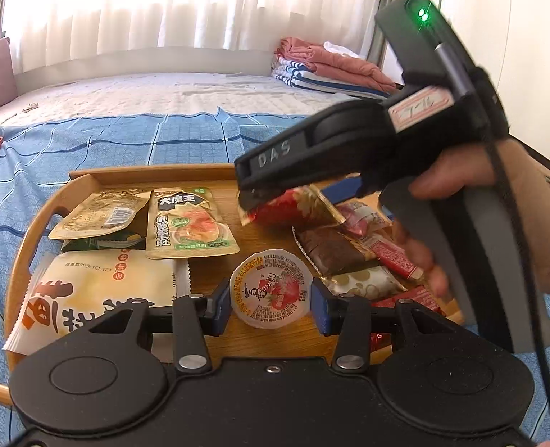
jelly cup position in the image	column 271, row 288
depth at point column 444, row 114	8.2 centimetres
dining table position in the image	not visible
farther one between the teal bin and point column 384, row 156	can't see any teal bin
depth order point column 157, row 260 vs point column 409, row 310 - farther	point column 157, row 260
